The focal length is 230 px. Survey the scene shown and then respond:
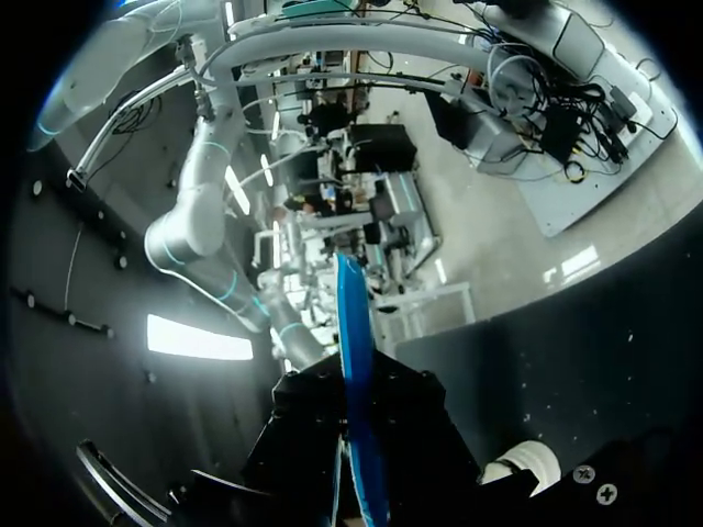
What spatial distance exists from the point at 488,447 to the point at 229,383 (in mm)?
4501

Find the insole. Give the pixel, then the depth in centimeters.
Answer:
[352,331], 9.4 centimeters

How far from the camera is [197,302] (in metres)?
2.906

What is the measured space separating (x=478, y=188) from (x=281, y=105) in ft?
17.051

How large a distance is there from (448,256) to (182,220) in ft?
5.385

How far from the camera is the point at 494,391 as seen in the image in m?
0.209

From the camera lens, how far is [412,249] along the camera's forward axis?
2154mm

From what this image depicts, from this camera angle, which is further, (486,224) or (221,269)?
(486,224)

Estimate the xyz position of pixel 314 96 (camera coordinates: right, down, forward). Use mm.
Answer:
(-747, -2992, 3128)

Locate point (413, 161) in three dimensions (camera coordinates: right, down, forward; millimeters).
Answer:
(507, -989, 1927)

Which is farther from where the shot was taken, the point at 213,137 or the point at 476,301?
the point at 476,301

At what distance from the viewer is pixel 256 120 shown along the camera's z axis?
14.202 feet

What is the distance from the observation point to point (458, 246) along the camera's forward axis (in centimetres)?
148.1

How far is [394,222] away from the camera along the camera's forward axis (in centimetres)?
191.8

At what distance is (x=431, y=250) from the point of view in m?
1.823

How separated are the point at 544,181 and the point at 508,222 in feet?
1.160

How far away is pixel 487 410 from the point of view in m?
0.220

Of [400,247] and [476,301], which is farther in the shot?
[400,247]
